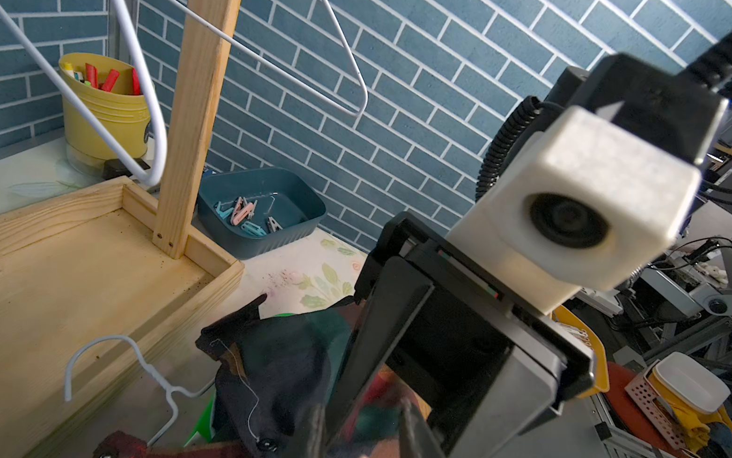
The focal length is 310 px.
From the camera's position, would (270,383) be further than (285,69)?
No

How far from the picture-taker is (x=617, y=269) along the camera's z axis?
7.4cm

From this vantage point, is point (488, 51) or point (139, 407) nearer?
point (139, 407)

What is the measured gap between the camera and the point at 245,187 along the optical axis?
2.152ft

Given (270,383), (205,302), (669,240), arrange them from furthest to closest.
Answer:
(205,302) → (270,383) → (669,240)

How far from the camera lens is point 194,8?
0.306 m

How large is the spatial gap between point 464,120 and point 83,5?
0.701 meters

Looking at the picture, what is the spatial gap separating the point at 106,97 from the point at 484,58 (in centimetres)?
60.9

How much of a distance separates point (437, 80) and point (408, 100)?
0.062 meters

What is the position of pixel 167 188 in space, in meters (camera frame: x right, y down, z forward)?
(-0.269, -0.051, 0.421)

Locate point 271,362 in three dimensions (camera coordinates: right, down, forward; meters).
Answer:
(-0.082, 0.108, 0.270)

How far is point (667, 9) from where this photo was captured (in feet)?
1.686

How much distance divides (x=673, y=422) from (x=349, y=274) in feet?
3.902

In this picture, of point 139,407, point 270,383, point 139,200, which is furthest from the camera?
point 139,200

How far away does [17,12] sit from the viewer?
43.9 cm

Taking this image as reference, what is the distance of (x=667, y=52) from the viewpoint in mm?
545

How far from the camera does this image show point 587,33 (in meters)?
0.538

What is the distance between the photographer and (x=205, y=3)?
0.992ft

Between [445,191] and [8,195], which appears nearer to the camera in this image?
[8,195]

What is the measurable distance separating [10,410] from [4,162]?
37.1cm

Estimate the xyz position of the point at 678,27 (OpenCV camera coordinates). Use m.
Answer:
(0.514, -0.310, 0.526)

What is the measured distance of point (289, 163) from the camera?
0.723 meters

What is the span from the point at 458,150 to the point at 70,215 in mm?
660
